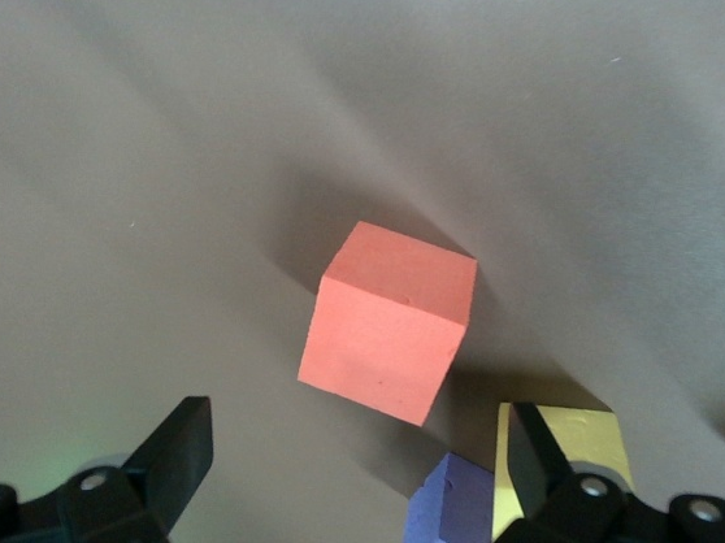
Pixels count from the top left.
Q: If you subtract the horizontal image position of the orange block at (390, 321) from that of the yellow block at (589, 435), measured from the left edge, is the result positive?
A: yes
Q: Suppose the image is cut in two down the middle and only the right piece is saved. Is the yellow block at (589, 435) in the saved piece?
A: yes
